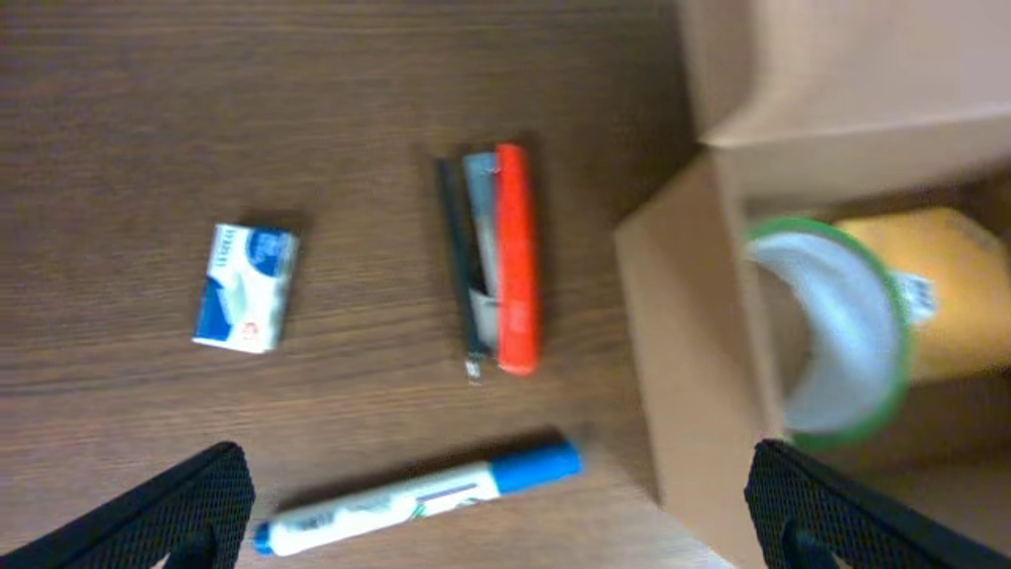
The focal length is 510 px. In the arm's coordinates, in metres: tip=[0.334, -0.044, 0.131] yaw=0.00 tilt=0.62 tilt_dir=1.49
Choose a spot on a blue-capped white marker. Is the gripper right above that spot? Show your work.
Blue-capped white marker: at (419, 495)
Going straight down, the gripper lands at: (486, 409)
Gap right in the image ≈ -0.028 m
Gap up in the image ≈ -0.035 m
Image right, in the arm's axes = (cos(yaw), sin(yaw)) = (cos(0.00), sin(0.00)) = (1.000, 0.000)
Image up, in the arm's axes = (-sin(yaw), cos(yaw)) = (0.000, 1.000)
Move = gap right × image right + gap up × image up = -0.028 × (1.000, 0.000) + (-0.035) × (0.000, 1.000) = (-0.028, -0.035) m
New position = tip + move = (0.334, -0.044) + (-0.028, -0.035) = (0.306, -0.079) m
Distance to move = √((-0.028)² + (-0.035)²) = 0.045 m
Lined up (within 0.02 m)? 0.045 ≥ 0.02, so no
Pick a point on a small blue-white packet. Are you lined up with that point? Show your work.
Small blue-white packet: at (248, 286)
Going straight down, the gripper lands at: (486, 409)
Gap right in the image ≈ -0.103 m
Gap up in the image ≈ 0.052 m
Image right, in the arm's axes = (cos(yaw), sin(yaw)) = (cos(0.00), sin(0.00)) = (1.000, 0.000)
Image up, in the arm's axes = (-sin(yaw), cos(yaw)) = (0.000, 1.000)
Move = gap right × image right + gap up × image up = -0.103 × (1.000, 0.000) + 0.052 × (0.000, 1.000) = (-0.103, 0.052) m
New position = tip + move = (0.334, -0.044) + (-0.103, 0.052) = (0.231, 0.008) m
Distance to move = √((-0.103)² + 0.052²) = 0.115 m
Lined up (within 0.02 m)? 0.115 ≥ 0.02, so no
